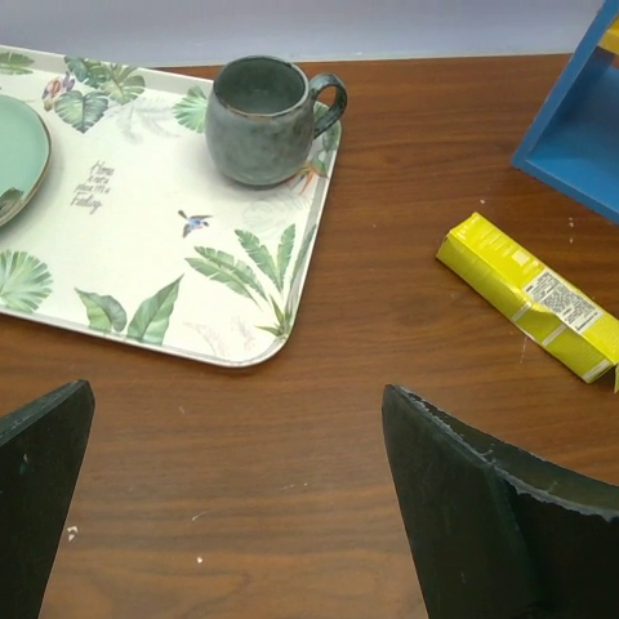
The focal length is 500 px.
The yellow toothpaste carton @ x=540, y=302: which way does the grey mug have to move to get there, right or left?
right

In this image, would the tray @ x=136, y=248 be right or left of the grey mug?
left

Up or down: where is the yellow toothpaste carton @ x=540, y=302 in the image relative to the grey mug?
down

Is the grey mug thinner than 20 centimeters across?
yep

